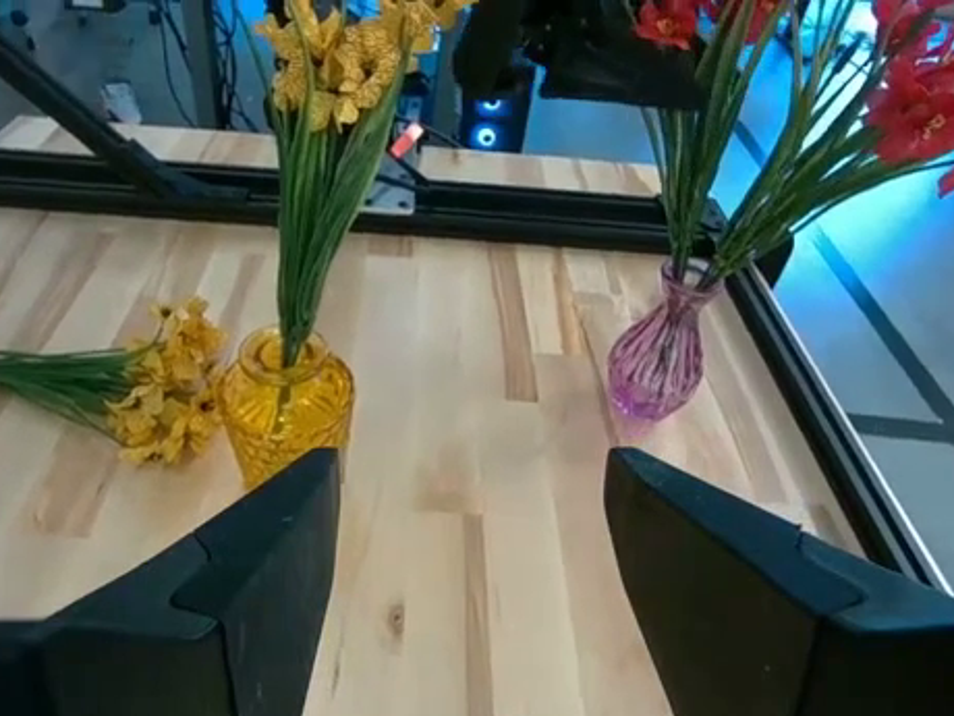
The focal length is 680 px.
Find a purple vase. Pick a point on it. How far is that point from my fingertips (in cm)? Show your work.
Where the fingertips would meet: at (491, 482), depth: about 10.9 cm
Purple vase: at (658, 370), depth: about 43.8 cm
Forward = object depth - fingertip depth = 43.8 - 10.9 = 32.9 cm
Right of the fingertips: about 14.1 cm
Down from the fingertips: about -1.6 cm
Total distance = sqrt(forward^2 + right^2 + down^2) = sqrt(32.9^2 + 14.1^2 + (-1.6)^2) = 35.8 cm
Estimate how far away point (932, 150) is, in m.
0.26
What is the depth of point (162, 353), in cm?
40.0
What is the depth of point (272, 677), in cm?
7.0
